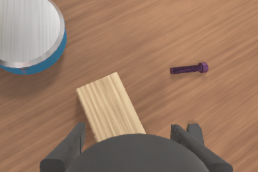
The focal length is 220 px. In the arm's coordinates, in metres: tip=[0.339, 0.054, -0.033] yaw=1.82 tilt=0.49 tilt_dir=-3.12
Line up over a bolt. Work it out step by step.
Bolt: pixel (190, 68)
Spot straight below the gripper: (119, 130)
Offset right in the picture ~ 0.085 m
Offset up in the picture ~ 0.069 m
Picture right, in the arm's axes = (cos(yaw), sin(yaw)) = (cos(1.82), sin(1.82)) = (-0.247, 0.969)
Picture up, in the arm's axes = (-sin(yaw), cos(yaw)) = (-0.969, -0.247)
Move = offset right * picture right + offset up * picture up = 0.085 * (-0.247, 0.969) + 0.069 * (-0.969, -0.247) = (-0.088, 0.065) m
New position = tip + move = (0.339, 0.054) + (-0.088, 0.065) = (0.251, 0.119) m
Length of the move = sqrt((-0.088)**2 + 0.065**2) = 0.109 m
Already lined up (within 0.02 m)? 0.109 >= 0.02, so no
